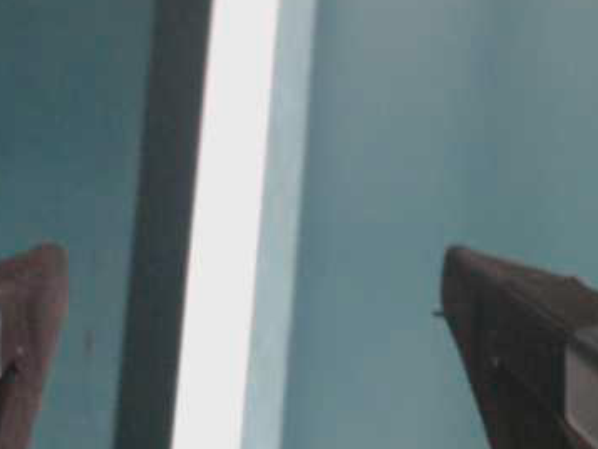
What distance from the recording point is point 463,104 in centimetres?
27.8

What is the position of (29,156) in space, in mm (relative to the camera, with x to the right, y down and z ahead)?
(-72, -18, 282)

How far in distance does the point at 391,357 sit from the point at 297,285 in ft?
0.098

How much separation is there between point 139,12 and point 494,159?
10.1 centimetres

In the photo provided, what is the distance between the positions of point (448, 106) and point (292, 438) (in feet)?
0.308

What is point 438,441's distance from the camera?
271 millimetres

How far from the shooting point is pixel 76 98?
28.1cm

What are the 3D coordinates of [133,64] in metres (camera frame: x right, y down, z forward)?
(-0.044, -0.042, 0.280)

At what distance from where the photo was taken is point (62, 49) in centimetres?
28.1

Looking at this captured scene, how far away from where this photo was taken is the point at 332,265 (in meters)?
0.272

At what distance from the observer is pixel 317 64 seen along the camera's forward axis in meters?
0.275

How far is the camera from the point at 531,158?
10.97 inches

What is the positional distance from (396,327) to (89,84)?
10.3cm

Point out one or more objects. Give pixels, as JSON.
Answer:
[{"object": "wooden board", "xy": [226, 206]}, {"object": "thin pale teal strip", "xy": [287, 156]}]

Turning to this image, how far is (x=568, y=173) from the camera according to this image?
0.279 meters
